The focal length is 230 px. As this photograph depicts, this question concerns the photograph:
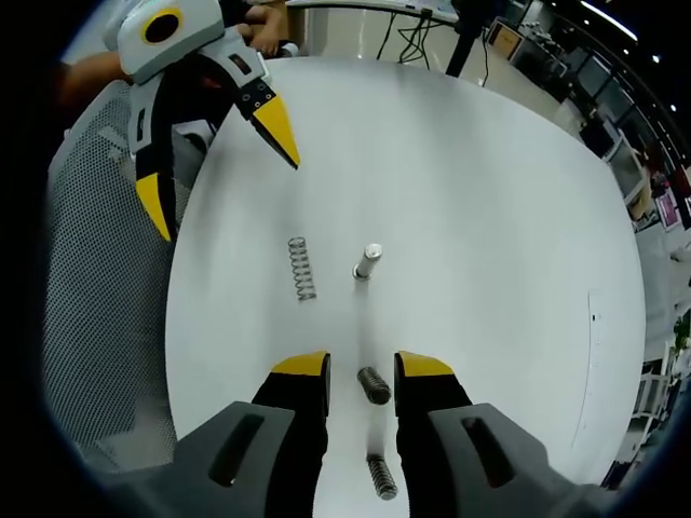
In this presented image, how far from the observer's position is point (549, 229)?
24.3 centimetres

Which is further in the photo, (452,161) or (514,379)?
(452,161)

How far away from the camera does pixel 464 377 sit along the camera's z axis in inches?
6.92

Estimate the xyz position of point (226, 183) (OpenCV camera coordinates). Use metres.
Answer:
(-0.141, -0.080, 0.215)

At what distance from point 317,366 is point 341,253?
0.122m

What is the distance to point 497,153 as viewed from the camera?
272 millimetres

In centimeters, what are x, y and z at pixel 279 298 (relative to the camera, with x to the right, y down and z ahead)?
(-6.4, 3.5, 18.5)

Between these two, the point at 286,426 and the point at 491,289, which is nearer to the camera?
the point at 286,426

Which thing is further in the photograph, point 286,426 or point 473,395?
point 473,395

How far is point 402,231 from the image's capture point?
0.214 meters

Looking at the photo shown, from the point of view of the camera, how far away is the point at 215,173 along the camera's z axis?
219 mm

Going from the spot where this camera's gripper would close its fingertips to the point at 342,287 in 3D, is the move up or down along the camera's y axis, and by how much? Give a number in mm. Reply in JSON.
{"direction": "up", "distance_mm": 36}

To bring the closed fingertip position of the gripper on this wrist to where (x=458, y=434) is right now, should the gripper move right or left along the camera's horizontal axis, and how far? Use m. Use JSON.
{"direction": "right", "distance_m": 0.025}

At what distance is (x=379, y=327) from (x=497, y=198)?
8.53 inches

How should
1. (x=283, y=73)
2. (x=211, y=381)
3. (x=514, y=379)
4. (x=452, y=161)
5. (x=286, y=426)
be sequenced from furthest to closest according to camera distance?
(x=283, y=73), (x=452, y=161), (x=514, y=379), (x=211, y=381), (x=286, y=426)

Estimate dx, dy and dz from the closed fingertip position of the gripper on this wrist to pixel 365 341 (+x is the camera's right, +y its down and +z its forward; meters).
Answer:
(0.005, 0.009, 0.055)

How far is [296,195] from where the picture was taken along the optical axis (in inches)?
8.51

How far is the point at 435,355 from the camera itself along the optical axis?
0.594 ft

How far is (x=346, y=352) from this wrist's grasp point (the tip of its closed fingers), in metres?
0.055

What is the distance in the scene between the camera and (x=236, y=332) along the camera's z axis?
0.564ft

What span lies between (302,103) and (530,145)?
41.3 cm

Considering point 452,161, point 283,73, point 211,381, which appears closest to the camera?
point 211,381

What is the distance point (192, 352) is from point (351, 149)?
270 millimetres

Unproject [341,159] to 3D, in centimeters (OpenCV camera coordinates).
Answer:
(-1.3, -10.7, 23.5)

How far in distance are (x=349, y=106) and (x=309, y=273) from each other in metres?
0.236

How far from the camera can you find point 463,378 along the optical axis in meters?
0.175

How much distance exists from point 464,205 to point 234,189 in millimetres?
253
